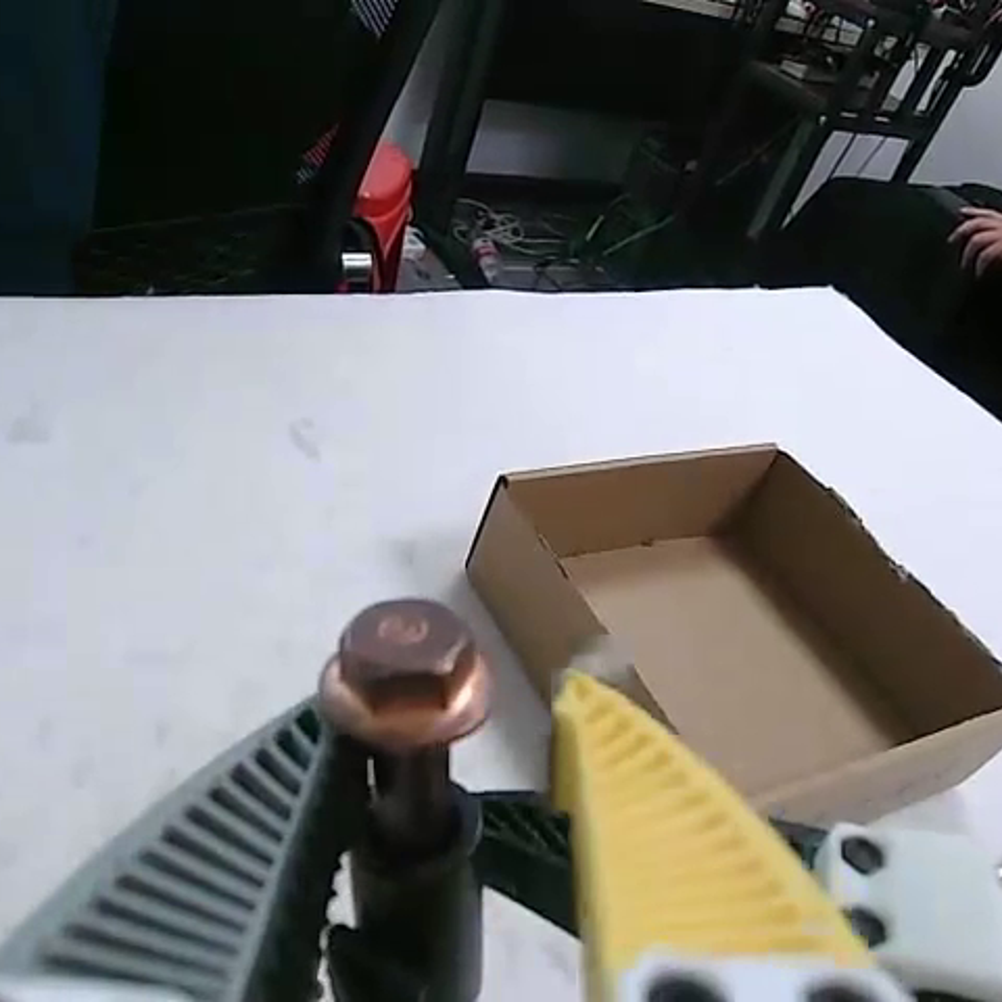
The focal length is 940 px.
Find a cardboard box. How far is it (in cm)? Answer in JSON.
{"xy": [806, 666], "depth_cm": 43.8}
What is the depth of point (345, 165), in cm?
84.7
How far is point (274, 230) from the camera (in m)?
0.882
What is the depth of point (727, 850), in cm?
9.1
